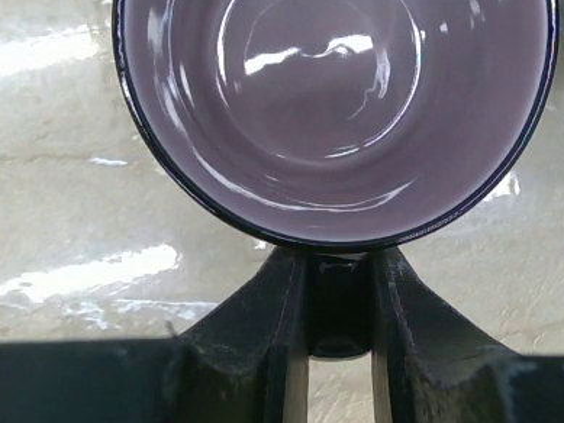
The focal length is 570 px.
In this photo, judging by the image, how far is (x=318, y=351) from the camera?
0.432 feet

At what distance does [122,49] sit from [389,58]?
0.213ft

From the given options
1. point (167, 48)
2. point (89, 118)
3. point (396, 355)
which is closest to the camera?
point (396, 355)

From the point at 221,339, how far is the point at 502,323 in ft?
0.577

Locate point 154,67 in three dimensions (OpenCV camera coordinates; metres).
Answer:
(-0.025, -0.029, 0.117)

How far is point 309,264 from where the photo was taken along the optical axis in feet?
0.399

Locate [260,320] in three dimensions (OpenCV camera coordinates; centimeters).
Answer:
(-0.3, 1.7, 9.1)

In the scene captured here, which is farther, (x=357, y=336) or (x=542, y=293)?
(x=542, y=293)

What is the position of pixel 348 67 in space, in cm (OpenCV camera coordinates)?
(1.7, -3.6, 14.0)

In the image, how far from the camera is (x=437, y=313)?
0.090 meters

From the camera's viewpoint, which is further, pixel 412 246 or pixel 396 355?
pixel 412 246

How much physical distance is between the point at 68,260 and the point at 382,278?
5.96 inches

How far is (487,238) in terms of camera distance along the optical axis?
216 mm

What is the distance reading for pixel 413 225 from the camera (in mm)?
119

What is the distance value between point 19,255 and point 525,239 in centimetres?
19.2

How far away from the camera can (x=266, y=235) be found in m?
0.116

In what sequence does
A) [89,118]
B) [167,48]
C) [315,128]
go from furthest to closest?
[89,118]
[315,128]
[167,48]

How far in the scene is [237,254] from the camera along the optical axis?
0.221 m

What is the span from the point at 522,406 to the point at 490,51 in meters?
0.110

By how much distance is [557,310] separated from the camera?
0.733 feet

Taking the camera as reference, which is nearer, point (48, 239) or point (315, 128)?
point (315, 128)

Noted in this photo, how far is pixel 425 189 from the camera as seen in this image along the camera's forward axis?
12.5 cm

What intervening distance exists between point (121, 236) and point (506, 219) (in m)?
0.147
